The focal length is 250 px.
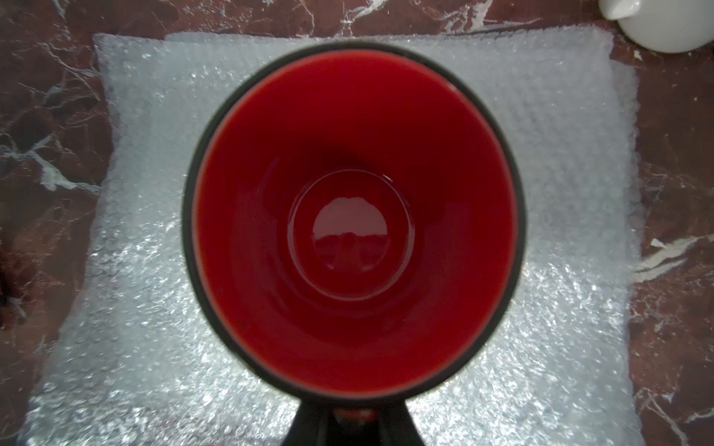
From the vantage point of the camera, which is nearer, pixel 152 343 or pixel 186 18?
pixel 152 343

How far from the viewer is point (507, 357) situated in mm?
187

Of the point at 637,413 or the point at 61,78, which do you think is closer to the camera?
the point at 637,413

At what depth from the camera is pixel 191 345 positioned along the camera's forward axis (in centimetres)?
19.8

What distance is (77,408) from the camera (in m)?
0.173

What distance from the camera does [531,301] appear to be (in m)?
0.190

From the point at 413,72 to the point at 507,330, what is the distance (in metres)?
0.194

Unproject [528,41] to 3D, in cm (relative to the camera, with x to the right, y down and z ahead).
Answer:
(14.5, -13.6, 20.4)

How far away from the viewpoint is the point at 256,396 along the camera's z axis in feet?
0.642

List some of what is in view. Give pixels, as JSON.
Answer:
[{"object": "red mug", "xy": [353, 216]}]

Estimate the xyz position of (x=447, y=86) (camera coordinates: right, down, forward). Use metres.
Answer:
(0.027, -0.035, 0.070)

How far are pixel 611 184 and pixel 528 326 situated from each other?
11.9 centimetres

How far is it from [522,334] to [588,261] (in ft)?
0.236

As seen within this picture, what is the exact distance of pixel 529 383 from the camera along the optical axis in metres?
0.186

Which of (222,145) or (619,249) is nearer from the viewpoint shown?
(222,145)

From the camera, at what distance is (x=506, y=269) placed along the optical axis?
0.065m

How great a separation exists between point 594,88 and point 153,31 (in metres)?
0.391

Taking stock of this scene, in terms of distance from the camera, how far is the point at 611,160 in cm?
19.1
